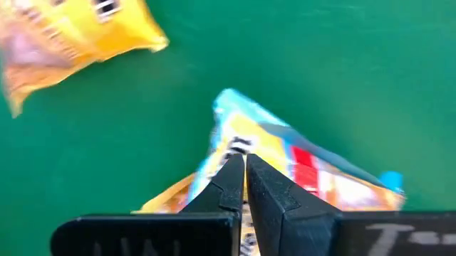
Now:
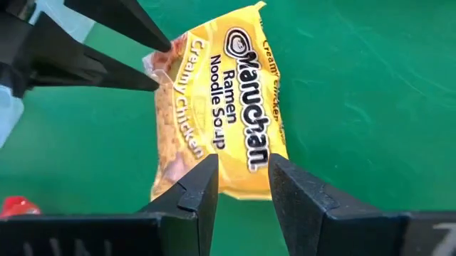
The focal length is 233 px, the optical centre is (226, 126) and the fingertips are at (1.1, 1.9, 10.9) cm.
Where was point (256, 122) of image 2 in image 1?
out of view
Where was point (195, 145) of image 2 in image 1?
[25, 7]
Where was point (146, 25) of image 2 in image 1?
out of view
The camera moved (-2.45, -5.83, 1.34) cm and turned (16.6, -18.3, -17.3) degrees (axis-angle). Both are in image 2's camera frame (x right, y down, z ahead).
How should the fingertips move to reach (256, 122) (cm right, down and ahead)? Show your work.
Match in image 1: out of view, so can't triangulate
Depth by eye ≈ 14.8 cm
Right of the camera = (x - centre x) * depth / focal length = (256 - 226) * 14.8 / 233 = 1.9 cm
Down from the camera = (y - centre y) * depth / focal length = (122 - 126) * 14.8 / 233 = -0.3 cm
From the fingertips = (right, down, depth) - fingertips = (1.9, -0.3, 14.8) - (1.1, 1.9, 10.9) = (0.8, -2.2, 3.9) cm
Is that point where the fingertips would close? no
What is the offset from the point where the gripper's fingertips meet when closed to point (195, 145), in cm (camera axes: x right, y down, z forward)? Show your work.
Match in image 1: (25, 7)
Lens distortion: small
Corrected for the turn = (25, 7) rotated by (-16.6, 18.3, 17.3) degrees = (165, 64)
Parallax in y = 64 - 145 = -81 px
Pixels from centre = 64 - 126 = -62 px
Depth = (focal length * move down - pixels from centre * move ahead) / parallax = (233 * (-5.83) - (-62) * 1.34) / (-81) = (-1358.39 - (-83.08)) / (-81) = -1275.31 / (-81) = 15.7 cm
Right of the camera = (x - centre x) * depth / focal length = (195 - 226) * 15.7 / 233 = -2.1 cm
Down from the camera = (y - centre y) * depth / focal length = (145 - 126) * 15.7 / 233 = 1.3 cm
From the fingertips = (right, down, depth) - fingertips = (-2.1, 1.3, 15.7) - (1.1, 1.9, 10.9) = (-3.2, -0.6, 4.8) cm
Is that point where the fingertips would close? no
